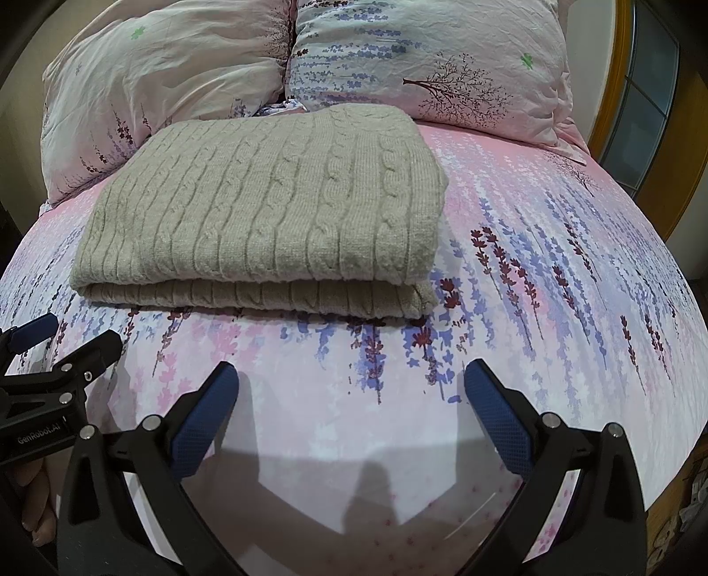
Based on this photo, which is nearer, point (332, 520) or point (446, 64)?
point (332, 520)

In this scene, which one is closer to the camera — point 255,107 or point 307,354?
point 307,354

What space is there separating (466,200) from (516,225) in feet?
0.144

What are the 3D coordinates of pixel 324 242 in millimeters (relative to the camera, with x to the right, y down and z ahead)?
(-10, -17, 96)

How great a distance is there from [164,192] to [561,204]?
12.78 inches

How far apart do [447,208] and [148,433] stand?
20.4 cm

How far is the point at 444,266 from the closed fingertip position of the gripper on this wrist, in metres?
0.073

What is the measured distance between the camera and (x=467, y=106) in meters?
0.256

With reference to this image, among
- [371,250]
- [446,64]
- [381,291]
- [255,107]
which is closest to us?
[371,250]

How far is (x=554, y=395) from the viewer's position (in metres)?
0.098

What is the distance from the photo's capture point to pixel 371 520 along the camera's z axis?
0.072 metres

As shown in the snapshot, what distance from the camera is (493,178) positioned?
217 millimetres

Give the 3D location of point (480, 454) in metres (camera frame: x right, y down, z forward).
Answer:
(0.052, 0.067, 0.087)

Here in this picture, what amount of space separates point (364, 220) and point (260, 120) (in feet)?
0.483

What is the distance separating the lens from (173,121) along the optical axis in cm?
25.0

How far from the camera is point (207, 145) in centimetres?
14.1

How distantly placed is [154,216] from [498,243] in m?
0.207

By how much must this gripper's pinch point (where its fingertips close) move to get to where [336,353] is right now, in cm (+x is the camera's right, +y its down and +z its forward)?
(-0.8, -0.9, -1.5)

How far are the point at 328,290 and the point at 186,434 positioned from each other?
80mm

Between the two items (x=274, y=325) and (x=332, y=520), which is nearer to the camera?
(x=332, y=520)

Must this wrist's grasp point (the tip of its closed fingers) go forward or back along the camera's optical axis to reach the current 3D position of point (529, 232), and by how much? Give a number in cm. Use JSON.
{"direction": "forward", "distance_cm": 4.2}

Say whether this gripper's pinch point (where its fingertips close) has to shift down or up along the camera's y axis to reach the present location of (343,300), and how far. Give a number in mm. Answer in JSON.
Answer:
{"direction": "up", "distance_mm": 31}

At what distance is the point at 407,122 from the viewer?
6.16 inches

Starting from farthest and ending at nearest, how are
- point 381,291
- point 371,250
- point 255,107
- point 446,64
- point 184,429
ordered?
point 255,107, point 446,64, point 381,291, point 371,250, point 184,429

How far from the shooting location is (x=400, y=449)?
90mm

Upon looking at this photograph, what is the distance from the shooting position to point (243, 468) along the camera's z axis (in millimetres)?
83

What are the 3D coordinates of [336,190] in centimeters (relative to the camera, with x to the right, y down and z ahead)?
(-0.7, -4.2, 11.1)
